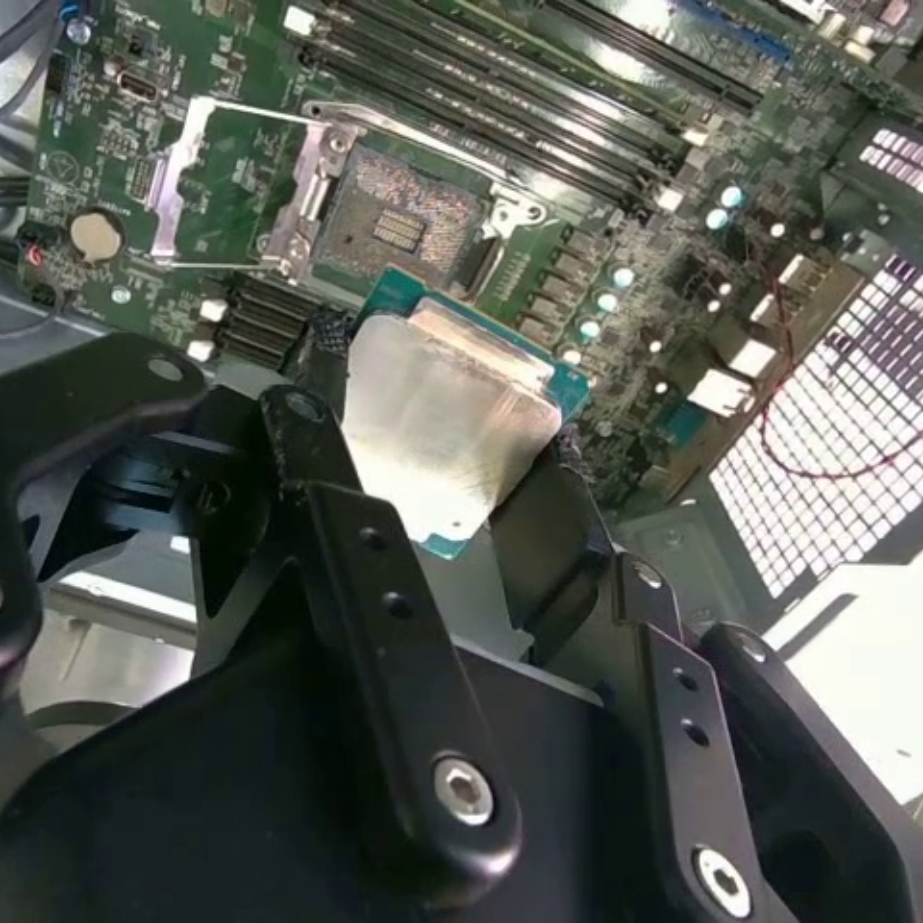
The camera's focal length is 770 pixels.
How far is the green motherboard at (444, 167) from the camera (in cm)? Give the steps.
Physical size: about 28.1 cm
Edges: (75, 36), (760, 280)
Size in pixels = sqrt((760 - 75)^2 + (280 - 36)^2) = 727 px
Depth = focal length * physical size / size in pixels = 770 * 28.1 / 727 = 29.8 cm
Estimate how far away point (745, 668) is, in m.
0.106
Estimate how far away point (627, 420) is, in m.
0.361
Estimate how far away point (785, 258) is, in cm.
30.2
